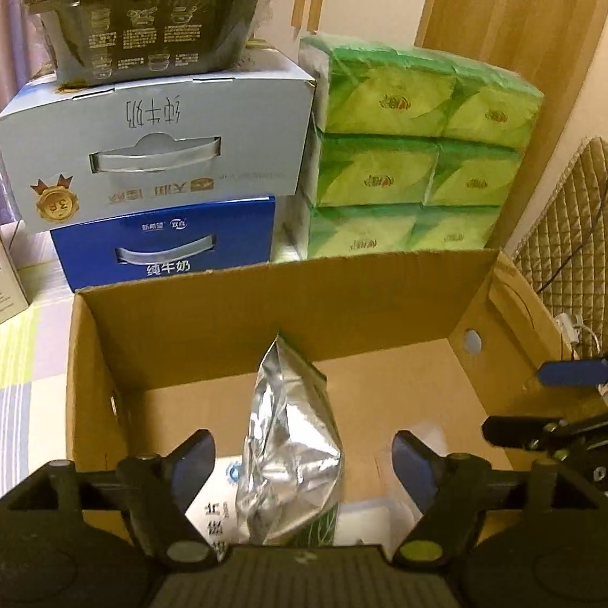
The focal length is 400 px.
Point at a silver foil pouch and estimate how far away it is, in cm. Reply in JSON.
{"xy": [292, 471], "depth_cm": 25.1}
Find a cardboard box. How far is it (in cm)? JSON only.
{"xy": [99, 152], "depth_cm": 27.2}
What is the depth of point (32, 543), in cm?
5.1
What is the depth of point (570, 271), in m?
0.749
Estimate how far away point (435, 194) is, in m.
0.409
